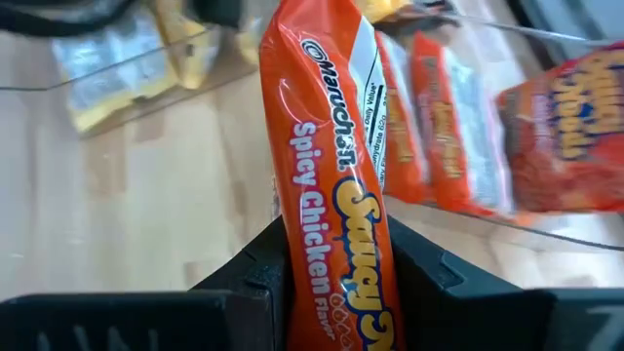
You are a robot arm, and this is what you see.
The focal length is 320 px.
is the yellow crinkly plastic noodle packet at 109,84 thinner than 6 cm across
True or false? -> false
